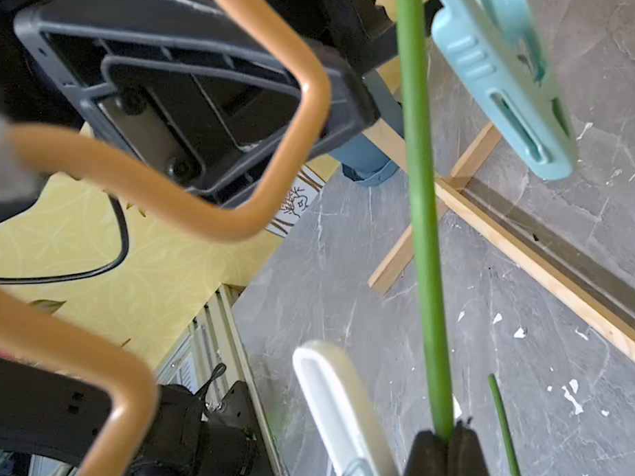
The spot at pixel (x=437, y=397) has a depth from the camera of 0.09 metres.
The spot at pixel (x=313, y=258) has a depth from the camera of 0.70 metres.
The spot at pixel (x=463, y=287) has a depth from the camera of 0.48 metres.
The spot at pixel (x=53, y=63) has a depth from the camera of 0.16 metres.
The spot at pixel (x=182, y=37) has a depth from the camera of 0.13 metres.
